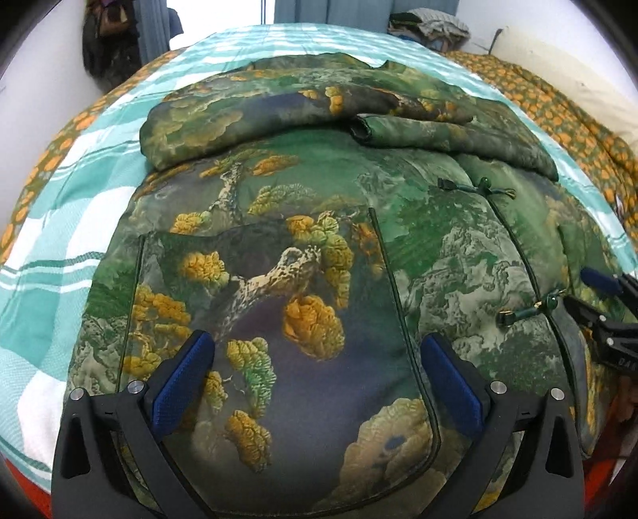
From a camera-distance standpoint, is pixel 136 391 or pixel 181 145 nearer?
pixel 136 391

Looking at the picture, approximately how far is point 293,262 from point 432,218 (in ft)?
0.277

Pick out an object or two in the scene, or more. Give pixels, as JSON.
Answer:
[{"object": "white wall", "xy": [558, 43]}, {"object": "bed sheet", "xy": [48, 303]}]

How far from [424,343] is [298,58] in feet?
1.418

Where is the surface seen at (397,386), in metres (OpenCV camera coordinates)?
(0.032, 0.048, 0.086)

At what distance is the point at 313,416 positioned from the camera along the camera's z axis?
78 mm

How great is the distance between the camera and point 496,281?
0.108m

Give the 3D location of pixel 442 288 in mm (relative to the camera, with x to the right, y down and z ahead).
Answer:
(61, 11, 109)

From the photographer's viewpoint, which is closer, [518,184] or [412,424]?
[412,424]

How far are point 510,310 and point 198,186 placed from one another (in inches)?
7.94

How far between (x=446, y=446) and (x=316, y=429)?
0.177 feet

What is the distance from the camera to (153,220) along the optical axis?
0.422ft

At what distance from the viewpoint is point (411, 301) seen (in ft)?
0.352

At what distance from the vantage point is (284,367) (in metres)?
0.089

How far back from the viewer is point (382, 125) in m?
0.168

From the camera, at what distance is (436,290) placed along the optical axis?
108 mm

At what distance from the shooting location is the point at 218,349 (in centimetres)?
9.4

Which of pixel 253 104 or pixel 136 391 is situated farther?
pixel 253 104
